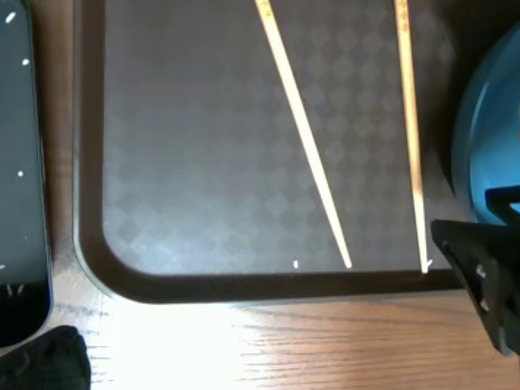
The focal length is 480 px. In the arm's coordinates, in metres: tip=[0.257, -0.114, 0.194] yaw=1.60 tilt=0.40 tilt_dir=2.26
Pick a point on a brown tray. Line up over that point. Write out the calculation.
Brown tray: pixel (199, 214)
Going straight down, the gripper lands at: (195, 169)
Gap right in the image ≈ 0.001 m
Gap up in the image ≈ -0.028 m
Image right, in the arm's axes = (cos(yaw), sin(yaw)) = (cos(1.60), sin(1.60)) = (-0.029, 1.000)
Image up, in the arm's axes = (-sin(yaw), cos(yaw)) = (-1.000, -0.029)
Move = gap right * image right + gap up * image up = 0.001 * (-0.029, 1.000) + (-0.028) * (-1.000, -0.029) = (0.028, 0.002) m
Target = tip + move = (0.257, -0.114) + (0.028, 0.002) = (0.285, -0.112) m
Length of the move = sqrt(0.028^2 + 0.002^2) = 0.028 m
Lined up already (within 0.02 m)? 0.028 >= 0.02, so no
